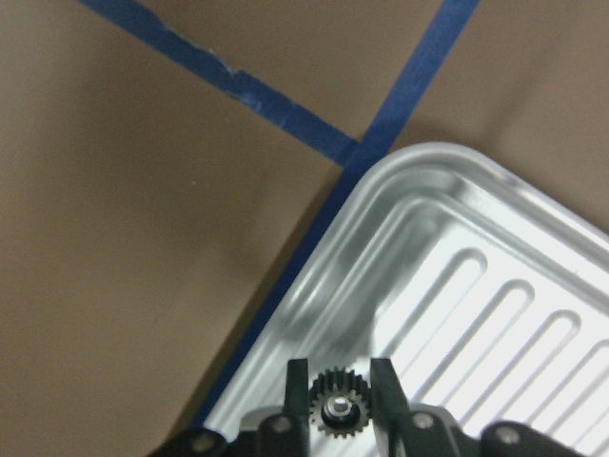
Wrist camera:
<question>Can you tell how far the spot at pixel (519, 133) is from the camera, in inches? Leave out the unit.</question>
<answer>5.7</answer>
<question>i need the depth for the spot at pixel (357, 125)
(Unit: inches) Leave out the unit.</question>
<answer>5.9</answer>
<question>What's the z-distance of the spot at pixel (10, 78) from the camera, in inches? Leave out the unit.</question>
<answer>6.2</answer>
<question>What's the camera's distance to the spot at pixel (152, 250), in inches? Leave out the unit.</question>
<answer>6.6</answer>
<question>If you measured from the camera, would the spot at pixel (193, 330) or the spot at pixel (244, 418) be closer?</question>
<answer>spot at pixel (244, 418)</answer>
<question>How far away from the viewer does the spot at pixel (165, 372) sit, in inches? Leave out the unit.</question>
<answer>7.1</answer>
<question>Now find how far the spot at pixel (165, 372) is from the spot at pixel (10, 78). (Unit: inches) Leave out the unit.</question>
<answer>4.9</answer>
